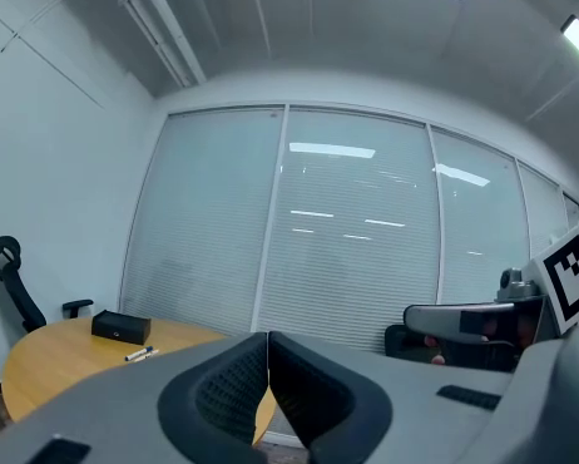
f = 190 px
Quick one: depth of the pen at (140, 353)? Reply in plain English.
About 56 centimetres from the camera.

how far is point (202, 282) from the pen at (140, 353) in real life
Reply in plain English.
That's roughly 68 centimetres.

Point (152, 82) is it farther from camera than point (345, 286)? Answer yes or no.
Yes

